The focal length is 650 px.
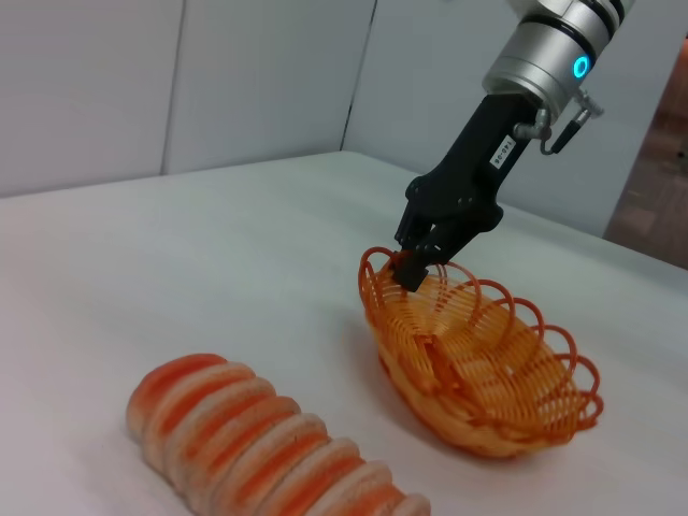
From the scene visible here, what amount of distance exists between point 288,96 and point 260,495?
2.026ft

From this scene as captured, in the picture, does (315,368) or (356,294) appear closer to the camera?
(315,368)

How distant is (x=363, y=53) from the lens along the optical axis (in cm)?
90.9

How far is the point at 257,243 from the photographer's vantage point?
0.529 m

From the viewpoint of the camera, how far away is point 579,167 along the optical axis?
32.54 inches

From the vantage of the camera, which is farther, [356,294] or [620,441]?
[356,294]

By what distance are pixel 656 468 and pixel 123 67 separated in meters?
0.479

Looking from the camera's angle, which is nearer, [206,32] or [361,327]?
[361,327]

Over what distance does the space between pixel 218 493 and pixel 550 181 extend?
71.5 cm

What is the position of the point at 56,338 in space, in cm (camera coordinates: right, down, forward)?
(-14.4, 4.0, 34.0)

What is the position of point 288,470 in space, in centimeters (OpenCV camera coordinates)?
(-1.7, 7.5, 23.5)

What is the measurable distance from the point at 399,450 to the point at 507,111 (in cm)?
19.7

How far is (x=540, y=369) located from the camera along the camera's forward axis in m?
0.369

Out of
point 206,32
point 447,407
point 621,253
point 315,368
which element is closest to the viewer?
point 447,407

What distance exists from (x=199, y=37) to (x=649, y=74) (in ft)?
1.698

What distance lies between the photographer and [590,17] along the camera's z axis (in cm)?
37.0

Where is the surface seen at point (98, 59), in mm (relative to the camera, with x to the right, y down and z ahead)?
(-186, -158, 517)

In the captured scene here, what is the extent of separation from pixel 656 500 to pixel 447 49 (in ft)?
2.182

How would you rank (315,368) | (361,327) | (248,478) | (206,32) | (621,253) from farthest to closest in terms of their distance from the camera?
(621,253) > (206,32) > (361,327) > (315,368) > (248,478)

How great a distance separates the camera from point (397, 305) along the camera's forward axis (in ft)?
1.304

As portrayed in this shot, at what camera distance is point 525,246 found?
704 mm

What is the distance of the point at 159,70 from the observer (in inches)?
22.79

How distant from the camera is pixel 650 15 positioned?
756 millimetres
